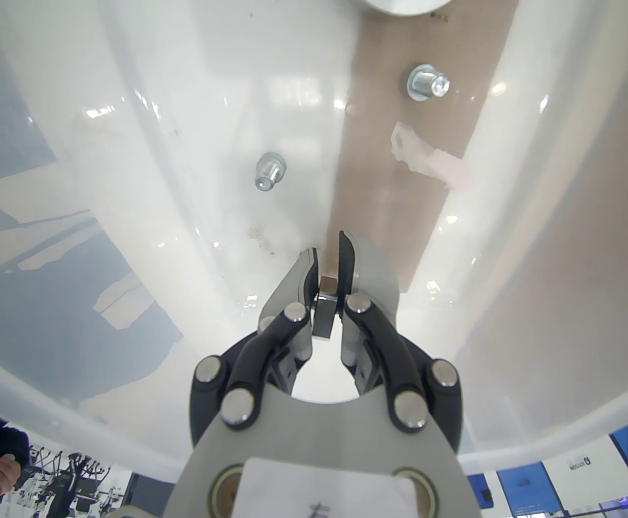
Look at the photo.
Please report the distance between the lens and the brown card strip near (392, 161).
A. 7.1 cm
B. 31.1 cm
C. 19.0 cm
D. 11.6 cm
D
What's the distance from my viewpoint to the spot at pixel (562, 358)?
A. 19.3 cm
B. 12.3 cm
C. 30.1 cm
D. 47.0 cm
B
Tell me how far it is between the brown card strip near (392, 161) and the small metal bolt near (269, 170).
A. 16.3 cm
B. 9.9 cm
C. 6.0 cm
C
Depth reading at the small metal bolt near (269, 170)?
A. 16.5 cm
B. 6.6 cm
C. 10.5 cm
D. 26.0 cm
C
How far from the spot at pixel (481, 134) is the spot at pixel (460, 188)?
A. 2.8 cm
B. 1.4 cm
A
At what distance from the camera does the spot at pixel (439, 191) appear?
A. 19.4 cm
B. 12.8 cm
B
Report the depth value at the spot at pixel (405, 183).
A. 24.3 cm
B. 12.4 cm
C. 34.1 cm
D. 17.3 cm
B
